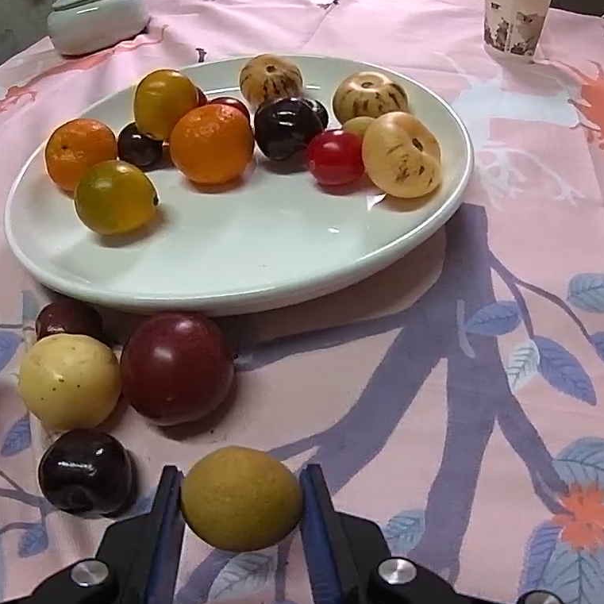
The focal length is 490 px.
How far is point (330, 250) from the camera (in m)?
0.214
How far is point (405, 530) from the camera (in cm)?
14.2
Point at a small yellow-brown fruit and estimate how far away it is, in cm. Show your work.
Location: (242, 498)
Endpoints: (233, 552), (251, 448)
Apparent size = √((251 − 233)² + (552 − 448)²) = 106 px
Actual size ≈ 2.5 cm
Depth = focal length × actual size / apparent size = 490 × 2.5 / 106 = 11.6 cm
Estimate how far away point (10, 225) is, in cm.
22.3
